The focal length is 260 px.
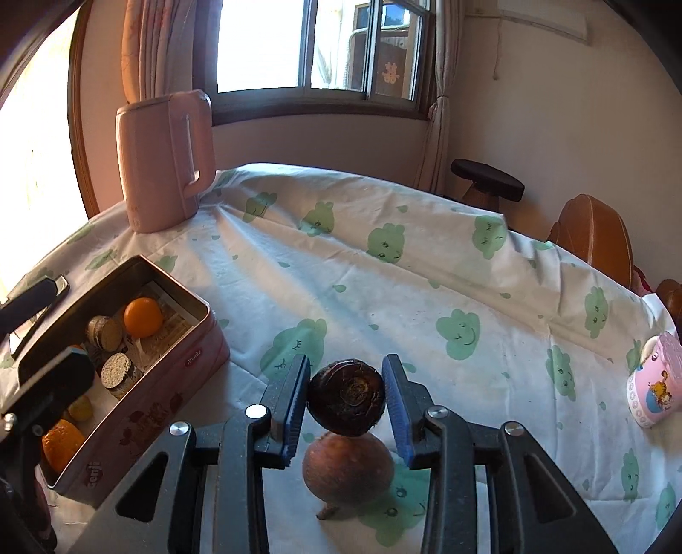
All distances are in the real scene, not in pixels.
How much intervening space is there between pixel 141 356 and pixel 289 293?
0.504 feet

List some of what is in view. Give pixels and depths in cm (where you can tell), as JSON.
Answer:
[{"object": "pink mug", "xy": [657, 379]}, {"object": "desk", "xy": [426, 264], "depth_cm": 28.0}, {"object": "open pink tin", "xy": [171, 384], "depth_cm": 13.8}]

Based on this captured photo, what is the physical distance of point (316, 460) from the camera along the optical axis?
10.6cm

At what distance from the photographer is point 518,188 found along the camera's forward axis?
1.437 m

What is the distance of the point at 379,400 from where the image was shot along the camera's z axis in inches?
4.21

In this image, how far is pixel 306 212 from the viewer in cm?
33.1

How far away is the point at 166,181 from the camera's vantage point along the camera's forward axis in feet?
0.985

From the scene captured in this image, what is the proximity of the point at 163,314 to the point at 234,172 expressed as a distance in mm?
282

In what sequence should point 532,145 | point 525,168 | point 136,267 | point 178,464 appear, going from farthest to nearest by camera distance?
point 525,168 → point 532,145 → point 136,267 → point 178,464

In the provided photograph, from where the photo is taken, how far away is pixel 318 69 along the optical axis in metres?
1.063

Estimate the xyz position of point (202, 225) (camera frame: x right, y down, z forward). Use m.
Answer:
(-0.208, -0.101, 0.337)

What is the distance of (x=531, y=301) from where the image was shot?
0.778 feet

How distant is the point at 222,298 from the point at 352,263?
5.58 inches

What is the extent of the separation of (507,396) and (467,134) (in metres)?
2.424

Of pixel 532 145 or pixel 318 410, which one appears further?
pixel 532 145

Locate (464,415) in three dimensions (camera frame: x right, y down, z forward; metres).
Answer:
(0.089, 0.090, 0.163)

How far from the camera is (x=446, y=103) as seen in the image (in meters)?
1.586

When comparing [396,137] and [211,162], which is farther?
[396,137]
